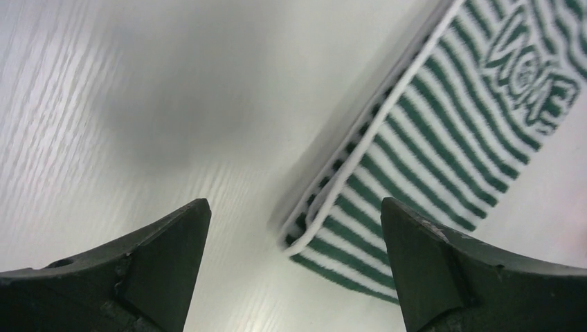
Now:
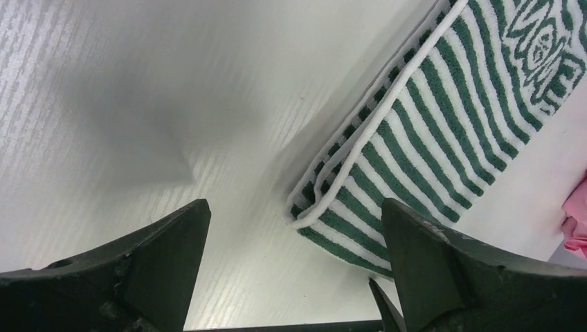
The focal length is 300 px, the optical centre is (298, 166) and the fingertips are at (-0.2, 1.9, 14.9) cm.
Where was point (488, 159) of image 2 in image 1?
[487, 182]
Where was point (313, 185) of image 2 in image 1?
[306, 215]
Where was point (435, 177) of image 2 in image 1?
[430, 202]
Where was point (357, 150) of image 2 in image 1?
[342, 181]
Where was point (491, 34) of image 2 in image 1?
[468, 67]
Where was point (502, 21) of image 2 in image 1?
[476, 55]
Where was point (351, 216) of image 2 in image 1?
[343, 242]
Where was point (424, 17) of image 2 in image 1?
[400, 57]
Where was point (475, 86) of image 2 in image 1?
[459, 115]
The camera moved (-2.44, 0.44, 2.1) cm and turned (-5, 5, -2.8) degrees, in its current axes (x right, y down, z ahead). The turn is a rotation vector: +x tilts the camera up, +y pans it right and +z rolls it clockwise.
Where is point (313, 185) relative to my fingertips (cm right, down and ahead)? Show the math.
In image 1: (306, 215)
Lens distortion: small
With the camera's turn undone = (306, 215) rotated by (5, -5, 2.8) degrees = (278, 188)
Shift in x = 278 - 313 = -35 px
Pixels from centre = 278 - 298 = -20 px
Depth = (focal length · move right - pixels from centre · move ahead) / shift = (300 · (-2.44) - (-20) · 2.1) / (-35) = (-732 - (-42)) / (-35) = -690 / (-35) = 19.7 cm
Right of the camera = (x - centre x) · depth / focal length = (313 - 298) · 19.7 / 300 = 1.0 cm
Down from the camera = (y - centre y) · depth / focal length = (185 - 166) · 19.7 / 300 = 1.2 cm
Offset = (right, down, depth) - fingertips = (1.0, 1.2, 19.7) - (-0.2, 1.9, 14.9) = (1.2, -0.7, 4.8) cm
Would closing now pinch that exact spot? no
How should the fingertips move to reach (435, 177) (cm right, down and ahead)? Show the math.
In image 1: (430, 202)
Lens distortion: small
With the camera's turn undone = (430, 202) rotated by (5, -5, 2.8) degrees = (398, 180)
Shift in x = 398 - 435 = -37 px
Pixels from centre = 398 - 298 = 100 px
Depth = (focal length · move right - pixels from centre · move ahead) / shift = (300 · (-2.44) - 100 · 2.1) / (-37) = (-732 - 210) / (-37) = -942 / (-37) = 25.5 cm
Right of the camera = (x - centre x) · depth / focal length = (435 - 298) · 25.5 / 300 = 11.6 cm
Down from the camera = (y - centre y) · depth / focal length = (177 - 166) · 25.5 / 300 = 0.9 cm
Offset = (right, down, depth) - fingertips = (11.6, 0.9, 25.5) - (-0.2, 1.9, 14.9) = (11.8, -1.0, 10.6) cm
Would closing now pinch that exact spot? no
